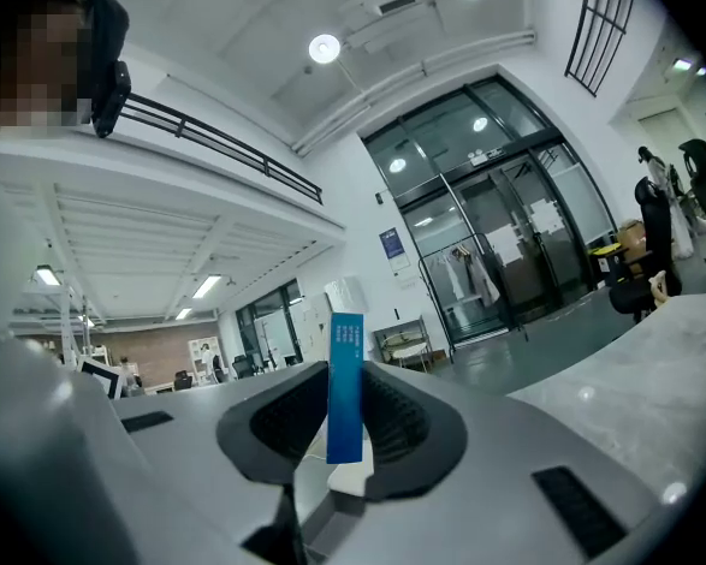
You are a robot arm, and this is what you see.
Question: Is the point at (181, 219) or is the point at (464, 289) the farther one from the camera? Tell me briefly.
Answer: The more distant is the point at (464, 289).

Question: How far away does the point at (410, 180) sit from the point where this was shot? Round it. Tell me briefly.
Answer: About 280 cm from the camera.

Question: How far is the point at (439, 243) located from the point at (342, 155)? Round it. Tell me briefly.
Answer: About 246 cm apart.

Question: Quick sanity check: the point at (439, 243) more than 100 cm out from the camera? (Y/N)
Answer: Y

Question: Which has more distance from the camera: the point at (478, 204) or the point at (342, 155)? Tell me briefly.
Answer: The point at (342, 155) is further away.

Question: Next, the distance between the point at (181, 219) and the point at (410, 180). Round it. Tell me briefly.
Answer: approx 333 cm

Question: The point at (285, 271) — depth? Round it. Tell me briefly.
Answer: Roughly 372 cm.

